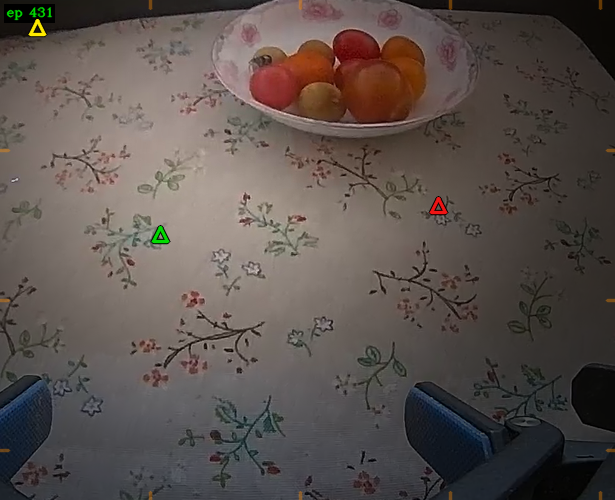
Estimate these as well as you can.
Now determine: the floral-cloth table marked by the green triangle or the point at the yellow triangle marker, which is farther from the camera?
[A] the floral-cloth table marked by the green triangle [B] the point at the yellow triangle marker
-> [B] the point at the yellow triangle marker
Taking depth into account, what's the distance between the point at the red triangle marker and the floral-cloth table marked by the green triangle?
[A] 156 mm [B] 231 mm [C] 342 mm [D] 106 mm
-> [A] 156 mm
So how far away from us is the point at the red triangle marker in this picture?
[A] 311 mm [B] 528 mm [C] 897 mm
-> [A] 311 mm
